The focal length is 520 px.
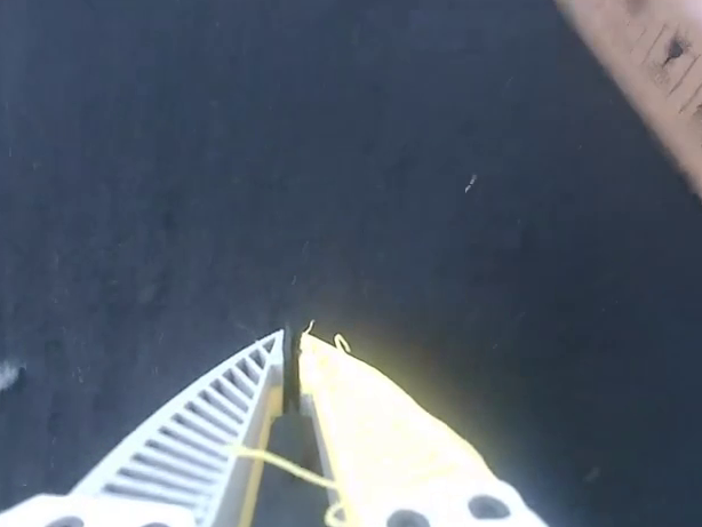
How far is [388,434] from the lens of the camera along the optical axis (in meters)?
0.092

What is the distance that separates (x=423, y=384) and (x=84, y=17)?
9.21 inches

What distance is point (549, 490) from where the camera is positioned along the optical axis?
6.29 inches

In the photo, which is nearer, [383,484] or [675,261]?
[383,484]

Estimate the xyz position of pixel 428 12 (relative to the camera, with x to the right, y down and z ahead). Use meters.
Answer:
(0.037, -0.120, 0.249)

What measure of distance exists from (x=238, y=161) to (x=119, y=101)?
0.211 feet

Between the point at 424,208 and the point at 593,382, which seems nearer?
the point at 593,382

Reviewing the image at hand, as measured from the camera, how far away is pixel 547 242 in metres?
0.194

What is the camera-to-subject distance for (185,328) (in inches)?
7.13

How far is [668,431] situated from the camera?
165 millimetres

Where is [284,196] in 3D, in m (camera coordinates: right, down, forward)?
(-0.026, -0.027, 0.204)

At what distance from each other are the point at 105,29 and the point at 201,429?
0.744 feet

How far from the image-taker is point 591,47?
0.779 feet

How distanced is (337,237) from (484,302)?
5.8 centimetres

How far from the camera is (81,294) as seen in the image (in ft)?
0.610

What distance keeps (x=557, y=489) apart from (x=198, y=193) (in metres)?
0.163

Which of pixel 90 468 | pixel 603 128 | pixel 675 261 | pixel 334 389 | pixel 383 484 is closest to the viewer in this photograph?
pixel 383 484

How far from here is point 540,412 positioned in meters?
0.169

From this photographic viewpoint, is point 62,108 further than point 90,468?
Yes

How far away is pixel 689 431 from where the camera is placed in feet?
0.542

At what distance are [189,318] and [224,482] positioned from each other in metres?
0.109

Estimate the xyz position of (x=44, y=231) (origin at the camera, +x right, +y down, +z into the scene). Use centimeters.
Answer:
(-11.7, -1.2, 19.7)

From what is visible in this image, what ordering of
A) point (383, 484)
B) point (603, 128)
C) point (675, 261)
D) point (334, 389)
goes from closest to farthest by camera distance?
1. point (383, 484)
2. point (334, 389)
3. point (675, 261)
4. point (603, 128)
